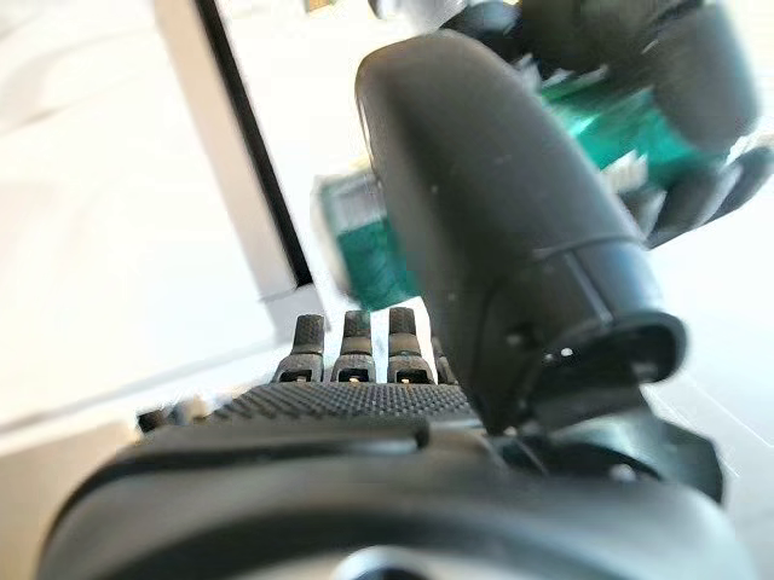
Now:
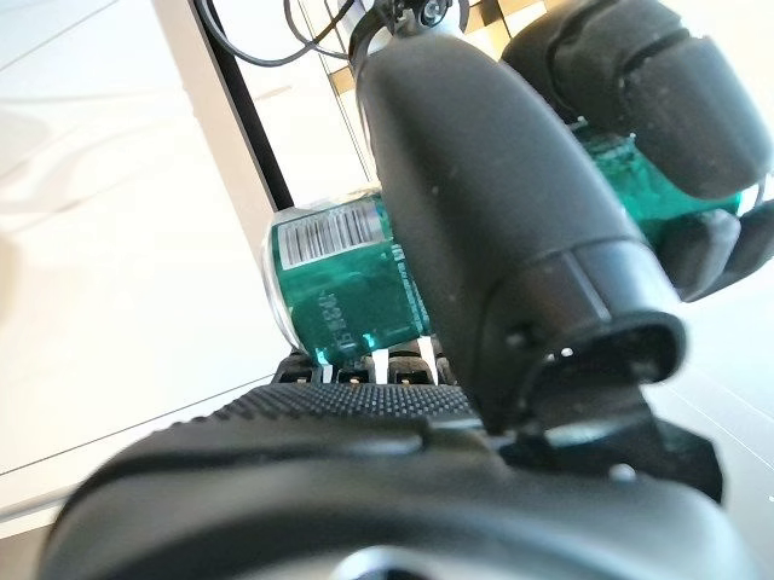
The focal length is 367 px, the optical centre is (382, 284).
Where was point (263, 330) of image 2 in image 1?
[228, 257]
